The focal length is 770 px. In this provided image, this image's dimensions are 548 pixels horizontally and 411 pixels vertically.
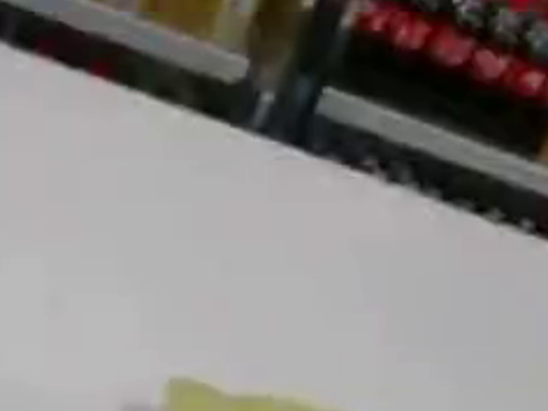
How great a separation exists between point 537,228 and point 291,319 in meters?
1.199

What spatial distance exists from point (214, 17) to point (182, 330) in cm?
80.7

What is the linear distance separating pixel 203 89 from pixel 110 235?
35.57 inches

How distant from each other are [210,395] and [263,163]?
0.303 m

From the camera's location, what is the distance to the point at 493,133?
1259 mm

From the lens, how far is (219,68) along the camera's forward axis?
1.089 m

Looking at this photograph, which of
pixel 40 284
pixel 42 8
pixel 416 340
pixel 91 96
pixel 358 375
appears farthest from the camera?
pixel 42 8

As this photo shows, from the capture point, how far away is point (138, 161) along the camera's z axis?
0.489m

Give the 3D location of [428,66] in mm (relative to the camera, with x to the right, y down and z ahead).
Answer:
(234, -209, 1184)

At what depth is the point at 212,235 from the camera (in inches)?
17.41

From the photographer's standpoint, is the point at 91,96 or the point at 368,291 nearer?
the point at 368,291

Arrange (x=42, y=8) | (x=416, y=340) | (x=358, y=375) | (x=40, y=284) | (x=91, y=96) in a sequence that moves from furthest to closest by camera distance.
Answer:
(x=42, y=8), (x=91, y=96), (x=416, y=340), (x=358, y=375), (x=40, y=284)

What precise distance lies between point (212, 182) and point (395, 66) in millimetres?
730

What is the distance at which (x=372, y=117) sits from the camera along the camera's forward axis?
3.816 feet

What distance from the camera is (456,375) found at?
41.8cm

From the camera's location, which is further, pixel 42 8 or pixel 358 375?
pixel 42 8

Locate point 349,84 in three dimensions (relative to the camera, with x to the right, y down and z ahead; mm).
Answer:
(112, -178, 1164)

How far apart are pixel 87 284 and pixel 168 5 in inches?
31.27

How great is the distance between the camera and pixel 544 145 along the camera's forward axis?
4.239 ft

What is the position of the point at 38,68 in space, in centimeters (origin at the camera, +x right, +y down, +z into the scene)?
(-16.9, -9.7, 55.7)

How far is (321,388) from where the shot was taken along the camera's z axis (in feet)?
1.157

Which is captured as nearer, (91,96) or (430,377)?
(430,377)

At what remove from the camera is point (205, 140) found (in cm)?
57.1
